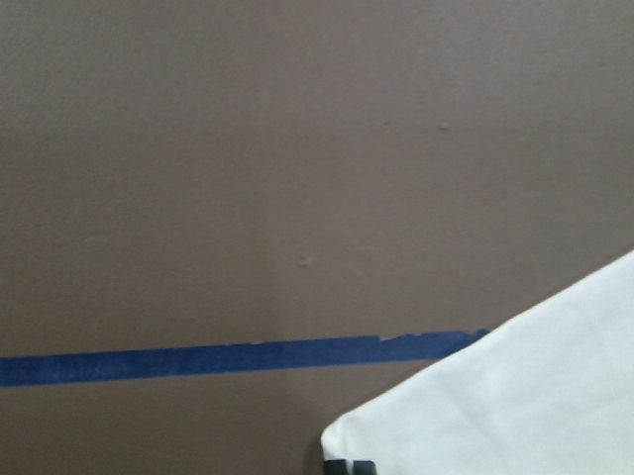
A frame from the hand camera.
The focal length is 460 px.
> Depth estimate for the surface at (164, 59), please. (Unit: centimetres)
16.1 centimetres
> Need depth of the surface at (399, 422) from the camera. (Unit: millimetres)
166 millimetres
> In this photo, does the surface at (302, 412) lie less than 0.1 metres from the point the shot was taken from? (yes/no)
no
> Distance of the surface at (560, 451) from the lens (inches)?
6.8 inches
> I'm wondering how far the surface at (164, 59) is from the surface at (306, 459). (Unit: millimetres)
150 millimetres
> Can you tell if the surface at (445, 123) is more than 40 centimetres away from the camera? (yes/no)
no
